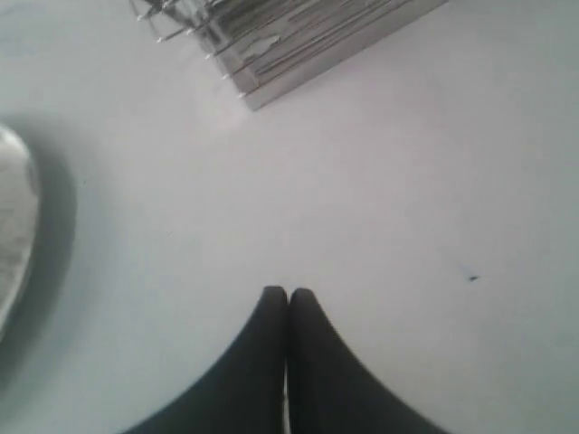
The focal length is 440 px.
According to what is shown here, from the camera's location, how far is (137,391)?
233 mm

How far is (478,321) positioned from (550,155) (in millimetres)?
85

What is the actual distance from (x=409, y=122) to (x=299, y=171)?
66 millimetres

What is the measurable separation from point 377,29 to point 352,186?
10.3 centimetres

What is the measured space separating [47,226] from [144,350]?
0.409ft

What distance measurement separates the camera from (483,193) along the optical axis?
211 millimetres

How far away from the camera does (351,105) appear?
0.855 feet

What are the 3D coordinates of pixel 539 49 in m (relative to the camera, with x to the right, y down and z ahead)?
(0.132, -0.078, 0.237)

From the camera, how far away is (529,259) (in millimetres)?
191

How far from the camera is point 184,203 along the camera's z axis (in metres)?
0.28

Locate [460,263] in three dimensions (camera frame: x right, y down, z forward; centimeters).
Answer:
(7.7, 3.0, 20.1)

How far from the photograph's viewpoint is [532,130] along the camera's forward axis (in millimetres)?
217

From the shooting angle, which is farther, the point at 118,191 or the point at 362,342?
the point at 118,191

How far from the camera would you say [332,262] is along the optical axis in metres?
0.23

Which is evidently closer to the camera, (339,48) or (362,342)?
(362,342)

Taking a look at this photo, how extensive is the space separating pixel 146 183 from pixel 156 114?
0.06m

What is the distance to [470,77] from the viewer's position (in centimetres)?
24.2

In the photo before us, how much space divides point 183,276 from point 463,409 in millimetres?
155

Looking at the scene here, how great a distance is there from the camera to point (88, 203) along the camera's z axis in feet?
1.00

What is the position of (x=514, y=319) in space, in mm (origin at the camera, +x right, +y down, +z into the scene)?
(93, 50, 185)
